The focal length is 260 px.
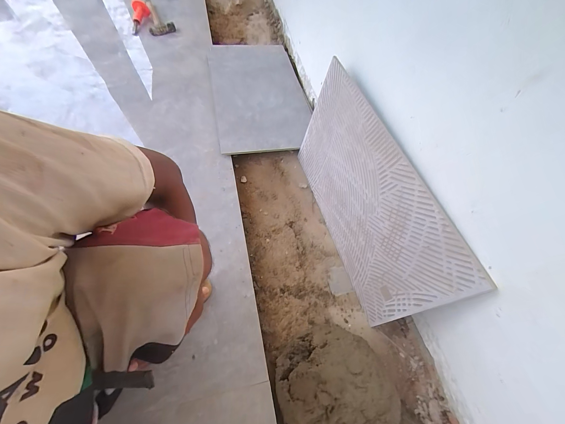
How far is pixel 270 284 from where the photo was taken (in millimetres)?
716

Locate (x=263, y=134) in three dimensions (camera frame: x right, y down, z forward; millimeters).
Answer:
(-67, -279, 916)

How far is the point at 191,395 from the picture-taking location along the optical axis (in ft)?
1.779

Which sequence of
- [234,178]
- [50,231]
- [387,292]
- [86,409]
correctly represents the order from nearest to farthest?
[50,231] < [86,409] < [387,292] < [234,178]

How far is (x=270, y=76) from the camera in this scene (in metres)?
1.058

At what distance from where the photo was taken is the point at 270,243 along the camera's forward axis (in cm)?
77.5

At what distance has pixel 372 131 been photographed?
1.803 feet

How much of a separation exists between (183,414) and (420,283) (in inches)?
21.63

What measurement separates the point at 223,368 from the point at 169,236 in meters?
0.446

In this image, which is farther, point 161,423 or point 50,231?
point 161,423

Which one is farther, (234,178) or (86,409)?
(234,178)

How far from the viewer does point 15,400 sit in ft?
0.635

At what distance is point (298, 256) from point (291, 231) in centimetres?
8.2

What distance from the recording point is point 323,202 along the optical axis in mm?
811

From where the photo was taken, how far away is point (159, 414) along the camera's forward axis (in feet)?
1.735

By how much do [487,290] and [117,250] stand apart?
484 millimetres

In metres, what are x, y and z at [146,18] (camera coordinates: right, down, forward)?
(-0.638, -0.908, 1.202)

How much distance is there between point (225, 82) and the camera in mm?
974

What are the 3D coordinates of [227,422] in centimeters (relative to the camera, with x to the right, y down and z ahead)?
(-11.3, 43.0, 52.2)

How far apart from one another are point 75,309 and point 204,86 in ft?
3.036

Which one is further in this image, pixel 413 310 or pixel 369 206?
pixel 369 206

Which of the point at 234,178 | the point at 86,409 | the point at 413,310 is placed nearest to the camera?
the point at 86,409

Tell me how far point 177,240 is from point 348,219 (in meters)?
0.509
